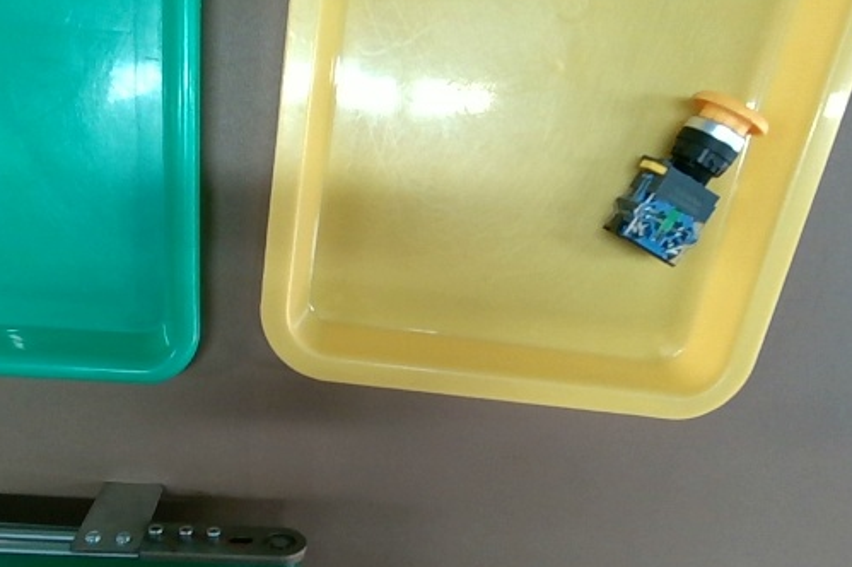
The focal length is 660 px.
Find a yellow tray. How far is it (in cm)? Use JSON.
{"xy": [485, 320], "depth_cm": 36.6}
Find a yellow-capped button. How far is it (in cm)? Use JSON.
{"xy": [682, 187], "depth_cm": 32.1}
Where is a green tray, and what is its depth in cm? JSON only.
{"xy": [7, 320], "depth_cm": 35.0}
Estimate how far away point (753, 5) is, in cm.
32.0
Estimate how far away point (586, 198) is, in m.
0.347
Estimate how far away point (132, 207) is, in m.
0.336
